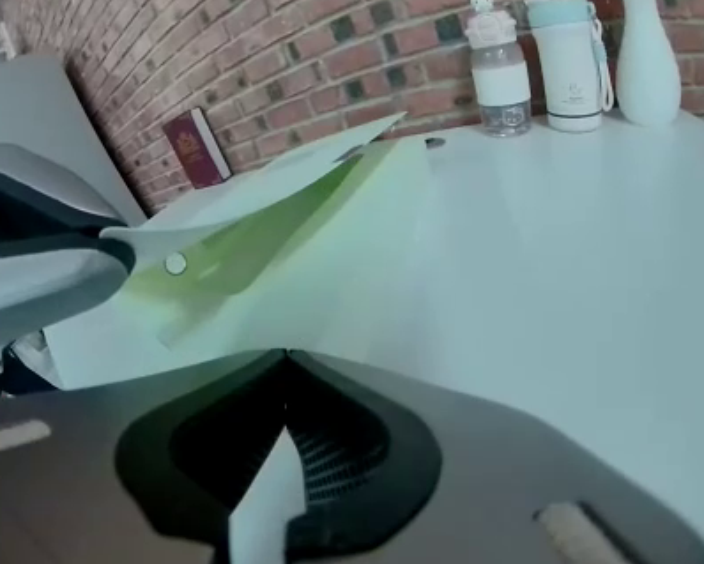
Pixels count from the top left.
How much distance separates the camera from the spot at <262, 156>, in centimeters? It's about 59.2 cm away.
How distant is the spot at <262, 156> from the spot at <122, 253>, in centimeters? It's about 62.4 cm.
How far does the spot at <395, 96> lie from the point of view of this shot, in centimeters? Looks like 42.2 cm.
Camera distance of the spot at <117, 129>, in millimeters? Depth: 638 mm.
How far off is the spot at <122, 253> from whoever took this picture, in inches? It's roughly 2.7 in from the lens.
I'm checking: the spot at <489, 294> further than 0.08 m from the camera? yes
